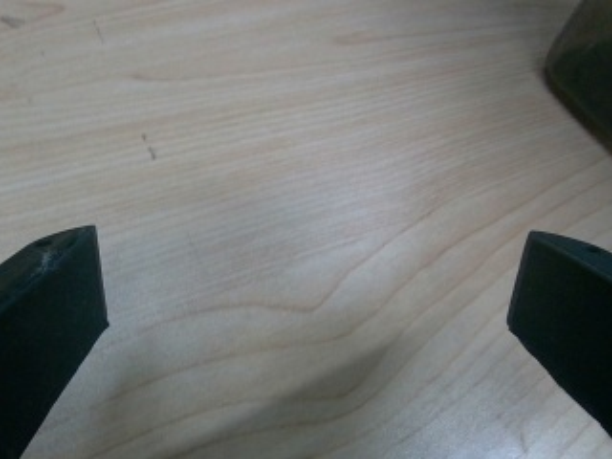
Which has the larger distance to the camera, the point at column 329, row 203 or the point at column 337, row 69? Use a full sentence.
Seen from the camera, of the point at column 329, row 203 and the point at column 337, row 69 the further one is the point at column 337, row 69.
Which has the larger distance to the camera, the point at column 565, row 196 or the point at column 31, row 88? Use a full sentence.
Seen from the camera, of the point at column 565, row 196 and the point at column 31, row 88 the further one is the point at column 565, row 196.
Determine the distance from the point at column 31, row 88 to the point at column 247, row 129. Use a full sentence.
The estimated distance from the point at column 247, row 129 to the point at column 31, row 88 is 81 millimetres.
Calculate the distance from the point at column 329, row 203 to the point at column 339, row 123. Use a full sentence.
The straight-line distance between the point at column 329, row 203 and the point at column 339, row 123 is 39 millimetres.
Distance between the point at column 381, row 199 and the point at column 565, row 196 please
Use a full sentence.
As the crow flies, the point at column 381, row 199 to the point at column 565, row 196 is 76 millimetres.
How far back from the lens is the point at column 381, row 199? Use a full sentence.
Seen from the camera, the point at column 381, row 199 lies at a depth of 150 millimetres.
